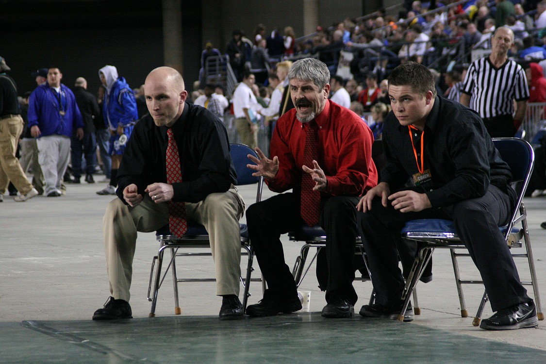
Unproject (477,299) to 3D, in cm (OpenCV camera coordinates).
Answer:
(111, 64, 859)

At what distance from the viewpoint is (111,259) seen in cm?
764

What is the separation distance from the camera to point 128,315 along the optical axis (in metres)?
7.76

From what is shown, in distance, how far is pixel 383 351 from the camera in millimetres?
6309

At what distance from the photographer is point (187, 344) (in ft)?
21.7

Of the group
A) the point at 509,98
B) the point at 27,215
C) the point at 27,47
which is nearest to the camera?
the point at 509,98

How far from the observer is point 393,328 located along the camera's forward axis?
722cm

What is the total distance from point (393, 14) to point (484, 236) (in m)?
44.4

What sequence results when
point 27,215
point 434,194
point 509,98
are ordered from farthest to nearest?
point 27,215, point 509,98, point 434,194

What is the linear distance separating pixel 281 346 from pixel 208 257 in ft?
19.0

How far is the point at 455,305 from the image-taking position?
8367mm

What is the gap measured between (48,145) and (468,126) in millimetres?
15529

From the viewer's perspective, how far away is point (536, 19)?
31203 mm

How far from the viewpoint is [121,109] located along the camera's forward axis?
67.8 feet

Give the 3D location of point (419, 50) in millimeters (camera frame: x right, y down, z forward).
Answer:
(3164, -2844, 34125)

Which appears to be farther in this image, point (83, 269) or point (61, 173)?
point (61, 173)

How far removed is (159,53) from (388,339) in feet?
182

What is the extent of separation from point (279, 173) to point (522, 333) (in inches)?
70.9

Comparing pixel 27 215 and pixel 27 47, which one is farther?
pixel 27 47

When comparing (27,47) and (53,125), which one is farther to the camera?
(27,47)

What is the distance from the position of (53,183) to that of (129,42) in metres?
38.7

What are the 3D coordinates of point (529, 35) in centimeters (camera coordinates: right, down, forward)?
(450, -257, 2777)

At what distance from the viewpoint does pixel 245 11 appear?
59.1m
